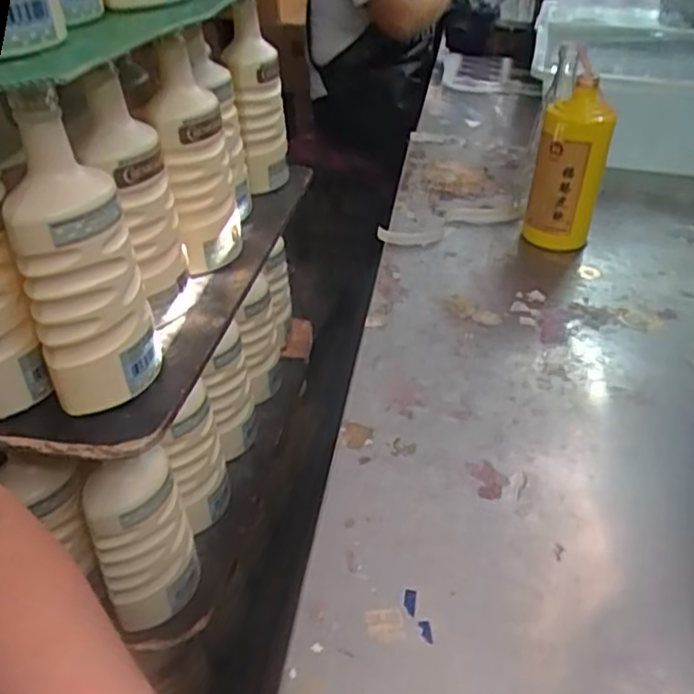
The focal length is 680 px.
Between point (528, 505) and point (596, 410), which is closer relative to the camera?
point (528, 505)

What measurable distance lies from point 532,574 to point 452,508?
0.074m

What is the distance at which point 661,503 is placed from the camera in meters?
0.520

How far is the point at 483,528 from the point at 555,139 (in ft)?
1.442

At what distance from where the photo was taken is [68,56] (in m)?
0.466

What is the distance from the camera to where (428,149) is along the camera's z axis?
973mm

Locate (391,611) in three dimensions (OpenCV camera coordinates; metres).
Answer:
(0.028, 0.166, 0.427)

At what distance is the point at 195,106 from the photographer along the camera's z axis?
613mm

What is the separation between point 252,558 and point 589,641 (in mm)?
645

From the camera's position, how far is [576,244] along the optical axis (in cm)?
83.0

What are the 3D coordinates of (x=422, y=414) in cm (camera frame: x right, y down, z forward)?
(6.4, 5.8, 57.6)

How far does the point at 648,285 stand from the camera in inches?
30.41

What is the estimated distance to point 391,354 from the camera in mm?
649

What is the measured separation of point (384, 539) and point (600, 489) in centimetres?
18.4

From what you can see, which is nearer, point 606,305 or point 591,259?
point 606,305

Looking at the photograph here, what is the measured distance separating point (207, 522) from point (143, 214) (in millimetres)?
362

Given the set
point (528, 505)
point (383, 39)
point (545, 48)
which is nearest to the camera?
point (528, 505)

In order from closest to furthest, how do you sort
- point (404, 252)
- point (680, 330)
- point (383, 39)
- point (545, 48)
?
1. point (680, 330)
2. point (404, 252)
3. point (545, 48)
4. point (383, 39)

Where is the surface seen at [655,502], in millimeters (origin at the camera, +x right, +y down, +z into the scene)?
(238, 120, 521)

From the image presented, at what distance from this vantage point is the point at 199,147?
24.91 inches

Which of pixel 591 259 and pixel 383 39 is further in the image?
pixel 383 39

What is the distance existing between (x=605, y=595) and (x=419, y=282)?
386 millimetres

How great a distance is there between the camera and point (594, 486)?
53.5 centimetres
